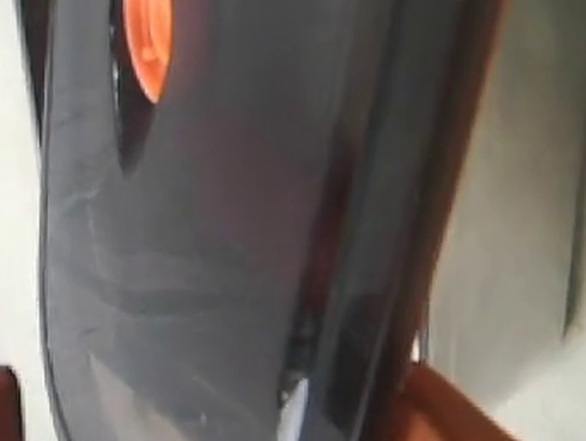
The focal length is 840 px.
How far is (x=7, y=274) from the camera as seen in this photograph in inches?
19.13

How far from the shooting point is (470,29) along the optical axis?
0.290 ft

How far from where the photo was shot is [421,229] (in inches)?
3.86

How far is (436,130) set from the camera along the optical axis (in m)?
0.093

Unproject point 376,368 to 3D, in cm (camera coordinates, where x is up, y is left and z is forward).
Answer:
(-1.8, -1.0, 10.7)

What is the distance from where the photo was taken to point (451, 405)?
0.104 meters

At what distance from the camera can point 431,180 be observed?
0.313ft

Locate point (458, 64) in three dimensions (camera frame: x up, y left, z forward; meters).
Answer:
(0.016, -0.017, 0.090)

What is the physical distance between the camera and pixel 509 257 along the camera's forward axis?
6.66 inches

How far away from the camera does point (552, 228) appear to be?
17.5 centimetres

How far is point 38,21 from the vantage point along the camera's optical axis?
0.231m
